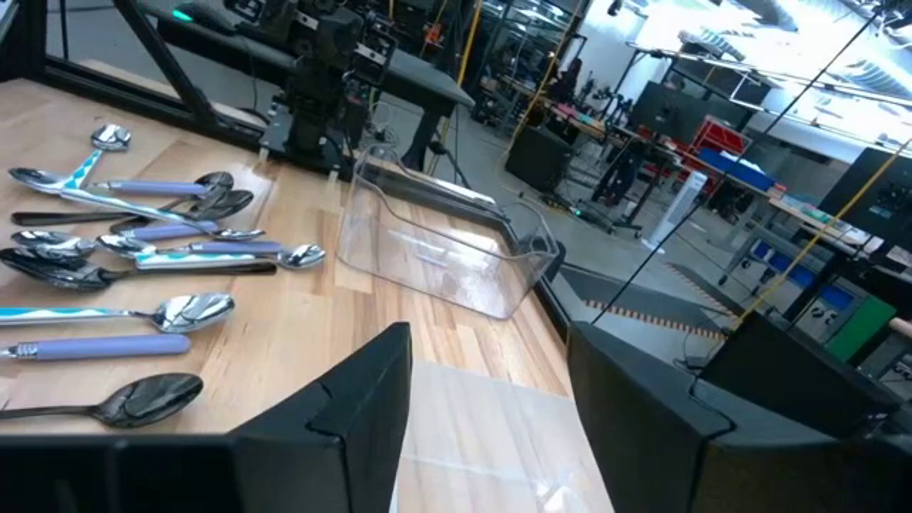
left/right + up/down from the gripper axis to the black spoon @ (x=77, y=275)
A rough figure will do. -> Left 29 centimetres, down 8 centimetres.
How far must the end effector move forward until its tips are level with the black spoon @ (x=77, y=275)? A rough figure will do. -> 22 centimetres.
